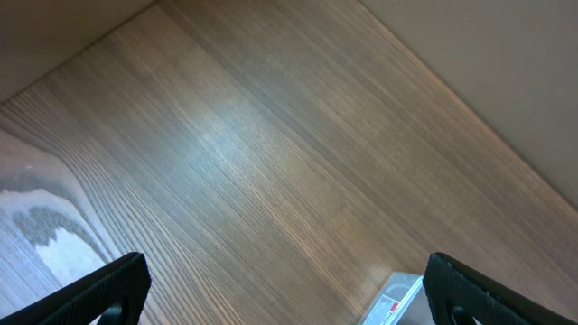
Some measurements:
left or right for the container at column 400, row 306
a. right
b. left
a. right
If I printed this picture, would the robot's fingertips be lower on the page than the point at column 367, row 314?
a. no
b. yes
a. no
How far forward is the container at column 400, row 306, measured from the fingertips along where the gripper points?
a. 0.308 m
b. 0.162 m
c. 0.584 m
b. 0.162 m
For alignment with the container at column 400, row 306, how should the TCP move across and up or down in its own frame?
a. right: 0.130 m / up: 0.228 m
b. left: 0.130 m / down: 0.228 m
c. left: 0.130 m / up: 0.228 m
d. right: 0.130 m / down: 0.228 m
d. right: 0.130 m / down: 0.228 m
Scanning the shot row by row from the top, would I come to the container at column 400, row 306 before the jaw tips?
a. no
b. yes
a. no
